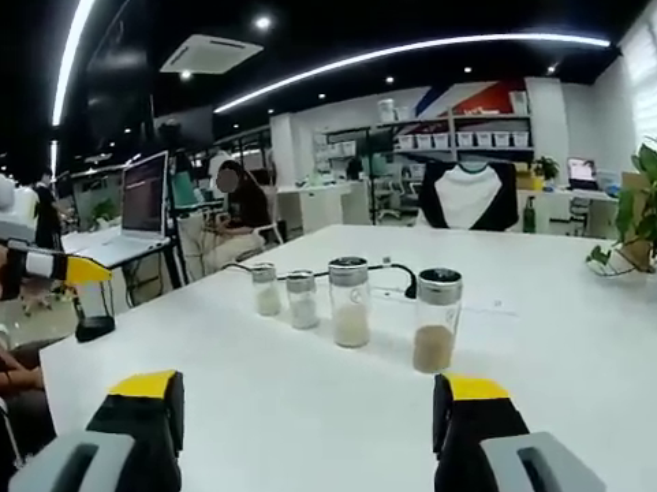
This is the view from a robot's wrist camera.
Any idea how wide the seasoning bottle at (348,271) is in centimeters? ~5.1 cm.
